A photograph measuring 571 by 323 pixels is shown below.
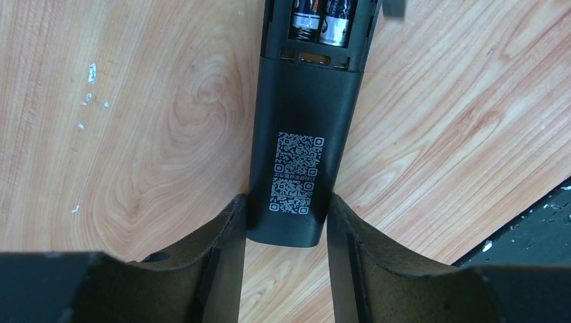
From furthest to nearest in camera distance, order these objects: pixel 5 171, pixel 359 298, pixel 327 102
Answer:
1. pixel 5 171
2. pixel 327 102
3. pixel 359 298

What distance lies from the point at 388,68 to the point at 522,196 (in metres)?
0.101

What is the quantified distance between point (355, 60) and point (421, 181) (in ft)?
0.240

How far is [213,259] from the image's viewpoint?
2.99 inches

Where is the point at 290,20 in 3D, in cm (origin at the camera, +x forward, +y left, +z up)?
(9.9, 0.0, 4.9)

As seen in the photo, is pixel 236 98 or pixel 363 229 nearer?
pixel 363 229

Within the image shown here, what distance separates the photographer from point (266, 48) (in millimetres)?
105

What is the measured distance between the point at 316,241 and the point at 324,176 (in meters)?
0.038

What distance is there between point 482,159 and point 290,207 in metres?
0.095

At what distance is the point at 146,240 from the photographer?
0.547ft

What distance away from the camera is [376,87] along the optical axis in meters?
0.122

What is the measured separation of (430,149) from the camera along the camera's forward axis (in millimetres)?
136

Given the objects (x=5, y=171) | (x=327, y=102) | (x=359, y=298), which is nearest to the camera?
(x=359, y=298)

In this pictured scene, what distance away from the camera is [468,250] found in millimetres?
167

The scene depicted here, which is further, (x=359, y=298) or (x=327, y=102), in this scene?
(x=327, y=102)

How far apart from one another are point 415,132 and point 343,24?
61 mm

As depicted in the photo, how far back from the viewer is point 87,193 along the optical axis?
151 mm

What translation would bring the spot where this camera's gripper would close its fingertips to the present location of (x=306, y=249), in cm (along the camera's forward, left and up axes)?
(1.9, -1.1, -3.2)

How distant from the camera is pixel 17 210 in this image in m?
0.157

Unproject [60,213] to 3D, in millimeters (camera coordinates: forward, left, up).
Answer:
(158, 127, -27)

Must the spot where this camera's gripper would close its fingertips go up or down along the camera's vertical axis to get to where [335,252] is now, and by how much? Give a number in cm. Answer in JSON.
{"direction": "down", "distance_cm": 1.9}

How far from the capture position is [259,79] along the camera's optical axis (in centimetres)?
11.2

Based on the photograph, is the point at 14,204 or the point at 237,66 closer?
the point at 237,66

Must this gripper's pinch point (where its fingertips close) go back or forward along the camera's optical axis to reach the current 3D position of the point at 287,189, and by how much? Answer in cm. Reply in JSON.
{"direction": "back", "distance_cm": 2.1}

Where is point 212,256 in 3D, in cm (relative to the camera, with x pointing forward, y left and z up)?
(7.7, 2.1, -2.4)

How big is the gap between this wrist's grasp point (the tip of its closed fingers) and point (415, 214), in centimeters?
6.9
